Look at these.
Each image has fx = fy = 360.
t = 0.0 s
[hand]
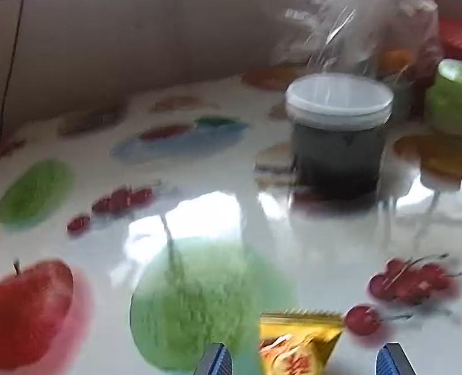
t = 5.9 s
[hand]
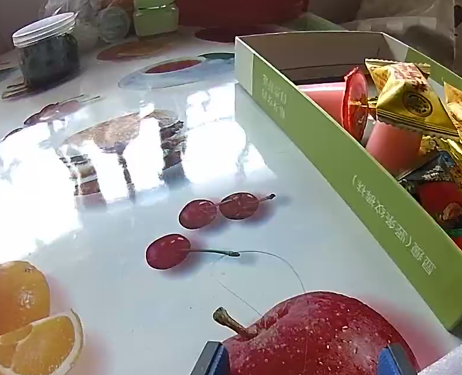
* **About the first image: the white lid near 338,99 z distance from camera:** 22.0 centimeters
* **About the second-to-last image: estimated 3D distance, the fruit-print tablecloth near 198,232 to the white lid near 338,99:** 12.2 centimeters
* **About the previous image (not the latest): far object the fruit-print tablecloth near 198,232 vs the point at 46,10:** The point at 46,10
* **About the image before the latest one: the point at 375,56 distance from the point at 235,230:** 20.1 centimeters
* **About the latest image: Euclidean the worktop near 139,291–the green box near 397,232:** 11.3 centimeters
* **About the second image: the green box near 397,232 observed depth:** 14.1 centimeters
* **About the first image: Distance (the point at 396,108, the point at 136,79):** 32.0 centimeters
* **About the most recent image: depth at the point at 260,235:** 16.4 centimeters
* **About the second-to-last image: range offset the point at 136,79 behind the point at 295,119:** 22.3 centimeters
